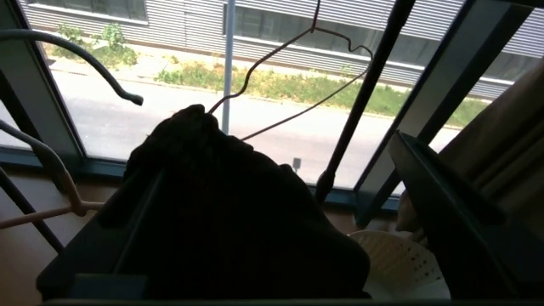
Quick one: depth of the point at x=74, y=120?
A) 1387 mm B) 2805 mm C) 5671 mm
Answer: A)
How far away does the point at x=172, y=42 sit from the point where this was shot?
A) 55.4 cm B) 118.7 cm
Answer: B)
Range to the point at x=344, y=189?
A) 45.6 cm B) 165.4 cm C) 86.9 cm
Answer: B)
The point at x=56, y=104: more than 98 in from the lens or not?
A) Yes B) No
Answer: B)
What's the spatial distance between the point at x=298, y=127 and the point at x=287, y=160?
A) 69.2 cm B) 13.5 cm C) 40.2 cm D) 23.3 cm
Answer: D)
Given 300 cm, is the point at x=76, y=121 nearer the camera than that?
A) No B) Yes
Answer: B)
